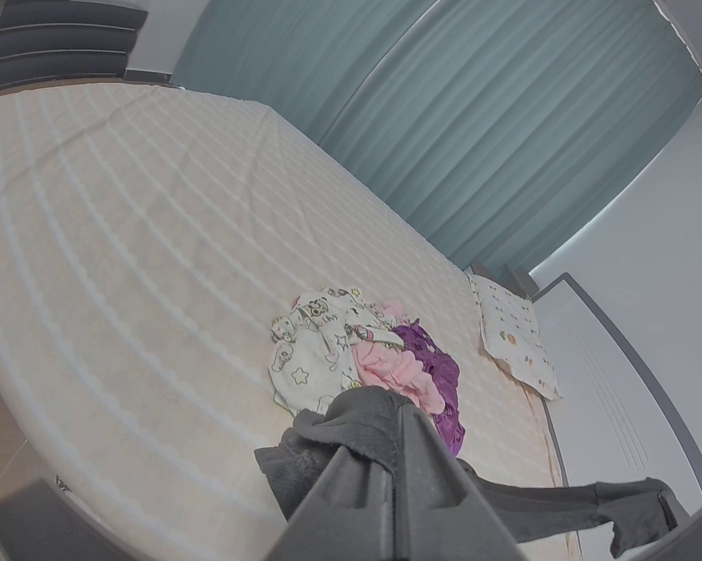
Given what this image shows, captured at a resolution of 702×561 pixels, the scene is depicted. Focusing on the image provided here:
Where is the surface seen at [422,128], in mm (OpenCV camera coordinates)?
(413, -938, 1375)

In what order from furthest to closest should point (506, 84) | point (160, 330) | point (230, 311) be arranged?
point (506, 84) > point (230, 311) > point (160, 330)

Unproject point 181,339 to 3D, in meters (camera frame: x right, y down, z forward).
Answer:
(-0.239, 0.082, 0.324)

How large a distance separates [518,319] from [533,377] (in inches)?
13.36

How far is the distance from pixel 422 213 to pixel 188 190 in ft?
4.664

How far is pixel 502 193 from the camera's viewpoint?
4.568 ft

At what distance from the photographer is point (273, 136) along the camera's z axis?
101.7 cm

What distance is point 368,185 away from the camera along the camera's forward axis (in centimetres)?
164.7

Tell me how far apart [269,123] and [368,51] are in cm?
82.9

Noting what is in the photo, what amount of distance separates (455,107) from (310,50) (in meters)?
1.034

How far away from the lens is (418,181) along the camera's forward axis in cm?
153.3

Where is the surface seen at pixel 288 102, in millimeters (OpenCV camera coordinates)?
(-475, -1225, 1550)

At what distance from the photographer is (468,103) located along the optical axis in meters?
1.213

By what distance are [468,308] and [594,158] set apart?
4.479 feet

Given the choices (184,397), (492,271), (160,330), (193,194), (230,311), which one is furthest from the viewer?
(492,271)

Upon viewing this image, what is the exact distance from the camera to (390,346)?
1.407ft

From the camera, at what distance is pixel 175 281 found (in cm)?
37.1

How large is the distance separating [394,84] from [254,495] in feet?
6.004

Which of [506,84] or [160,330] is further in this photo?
[506,84]

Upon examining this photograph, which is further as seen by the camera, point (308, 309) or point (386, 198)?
point (386, 198)

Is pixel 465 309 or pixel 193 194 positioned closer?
pixel 193 194

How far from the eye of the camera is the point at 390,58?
122.5 cm

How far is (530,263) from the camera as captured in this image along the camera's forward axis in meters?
1.542
